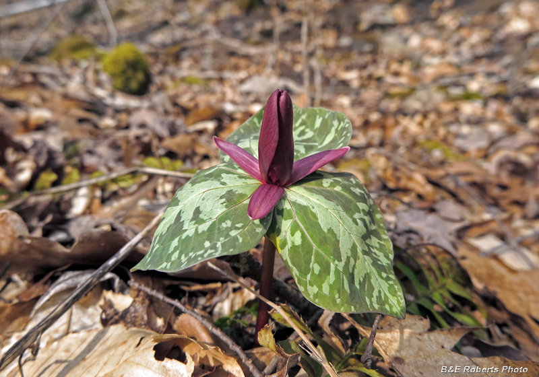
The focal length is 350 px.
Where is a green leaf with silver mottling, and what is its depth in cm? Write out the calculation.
Pixel: (337, 246)
Edge pixels: (297, 182), (398, 317)
Size in pixels = √((398 - 297)² + (317 - 182)²) = 169 px
Actual size ≈ 8.8 cm
Depth = focal length · actual size / size in pixels = 350 · 8.8 / 169 = 18.2 cm
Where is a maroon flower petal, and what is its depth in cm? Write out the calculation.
Pixel: (277, 139)
Edge pixels: (275, 184), (278, 89)
Size in pixels = √((278 - 275)² + (184 - 89)²) = 95 px
Actual size ≈ 5.0 cm
Depth = focal length · actual size / size in pixels = 350 · 5.0 / 95 = 18.4 cm
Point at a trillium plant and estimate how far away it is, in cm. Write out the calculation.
Pixel: (286, 211)
Edge pixels: (197, 172), (391, 259)
Size in pixels = √((391 - 197)² + (259 - 172)²) = 213 px
Actual size ≈ 11.3 cm
Depth = focal length · actual size / size in pixels = 350 · 11.3 / 213 = 18.6 cm
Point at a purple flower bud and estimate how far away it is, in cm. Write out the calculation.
Pixel: (275, 156)
Edge pixels: (259, 218), (289, 95)
Size in pixels = √((289 - 259)² + (218 - 95)²) = 127 px
Actual size ≈ 6.8 cm
Depth = focal length · actual size / size in pixels = 350 · 6.8 / 127 = 18.7 cm
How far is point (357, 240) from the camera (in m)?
0.19
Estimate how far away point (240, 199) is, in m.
0.19
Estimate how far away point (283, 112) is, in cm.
18.2
